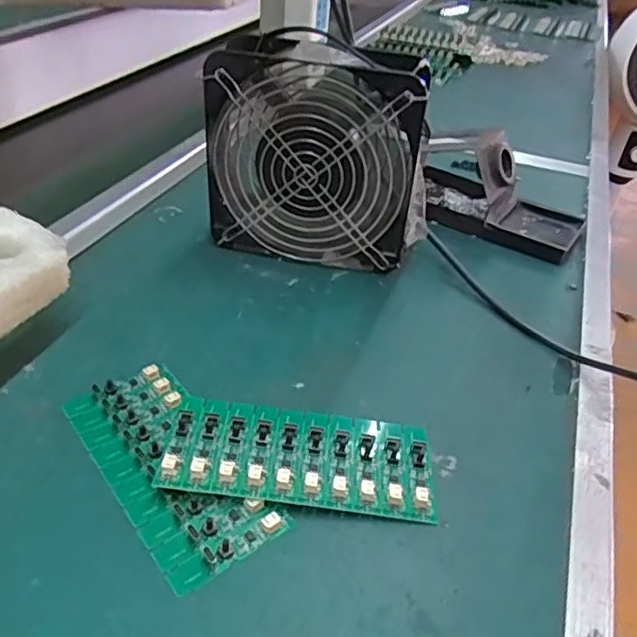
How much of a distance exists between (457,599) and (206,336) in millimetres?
220

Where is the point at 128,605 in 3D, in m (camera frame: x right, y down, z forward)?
(-0.081, 0.122, 0.261)

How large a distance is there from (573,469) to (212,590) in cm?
20.0

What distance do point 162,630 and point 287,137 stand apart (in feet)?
1.004

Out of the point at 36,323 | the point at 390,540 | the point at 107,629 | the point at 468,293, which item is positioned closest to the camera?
the point at 107,629

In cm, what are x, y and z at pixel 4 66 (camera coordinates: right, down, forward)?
(-31.2, -25.1, 61.2)

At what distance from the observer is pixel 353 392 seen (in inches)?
14.49

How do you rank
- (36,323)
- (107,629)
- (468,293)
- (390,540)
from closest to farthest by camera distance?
1. (107,629)
2. (390,540)
3. (36,323)
4. (468,293)

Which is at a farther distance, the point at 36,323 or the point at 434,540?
the point at 36,323

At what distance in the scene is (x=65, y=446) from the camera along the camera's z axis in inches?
12.74

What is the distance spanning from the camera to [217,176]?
0.451 m

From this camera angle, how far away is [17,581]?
0.876 feet

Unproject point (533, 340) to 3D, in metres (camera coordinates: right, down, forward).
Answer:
(0.147, 0.015, 0.420)

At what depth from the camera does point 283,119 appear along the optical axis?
41.4cm

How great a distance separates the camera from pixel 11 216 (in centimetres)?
37.5

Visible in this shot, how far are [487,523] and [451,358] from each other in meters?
0.128

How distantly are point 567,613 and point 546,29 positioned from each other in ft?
4.167

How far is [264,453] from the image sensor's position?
319 millimetres

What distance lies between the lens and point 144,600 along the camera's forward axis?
263mm

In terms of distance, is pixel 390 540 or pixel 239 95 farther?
pixel 239 95

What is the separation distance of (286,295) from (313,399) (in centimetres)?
10.5

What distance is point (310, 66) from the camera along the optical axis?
15.63 inches

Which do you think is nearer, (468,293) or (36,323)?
(36,323)
